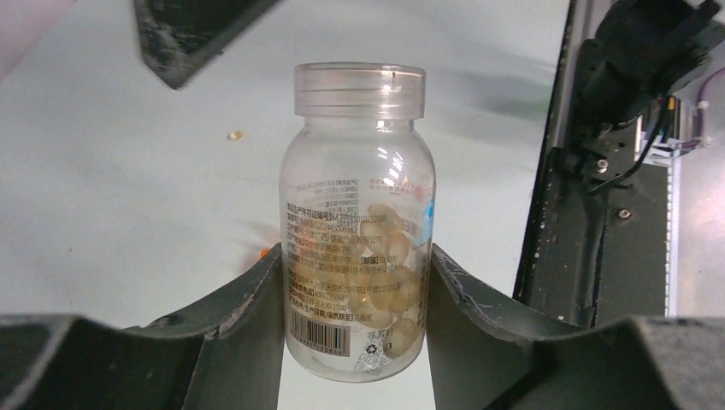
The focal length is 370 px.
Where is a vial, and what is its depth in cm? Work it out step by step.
Pixel: (358, 170)
Opposite edges: (350, 382), (361, 63)
Span in the image = √((361 − 350)² + (382 − 63)²) = 319 px
Actual span ≈ 9.2 cm
Depth = focal length × actual span ÷ span in the image = 370 × 9.2 ÷ 319 = 10.7 cm
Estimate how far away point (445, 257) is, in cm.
12.3
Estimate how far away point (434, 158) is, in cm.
41.5
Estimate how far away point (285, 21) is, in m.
0.51
